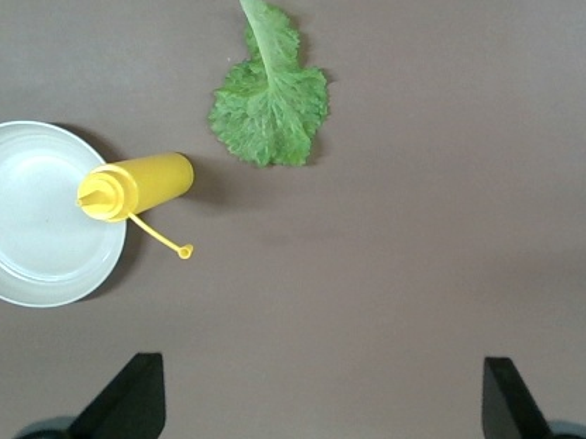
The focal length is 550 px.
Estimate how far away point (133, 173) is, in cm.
44.6
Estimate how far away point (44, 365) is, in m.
0.610
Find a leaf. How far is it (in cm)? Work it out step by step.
Location: (271, 102)
Opposite edges: (256, 163), (291, 24)
Span in the image = √((291 - 256)² + (163 - 24)²) = 143 px
Physical span ≈ 14.5 cm
Depth = focal length · physical span / span in the image = 550 · 14.5 / 143 = 55.8 cm
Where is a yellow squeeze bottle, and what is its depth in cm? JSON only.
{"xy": [117, 190], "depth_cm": 42.3}
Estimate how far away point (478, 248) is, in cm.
57.0
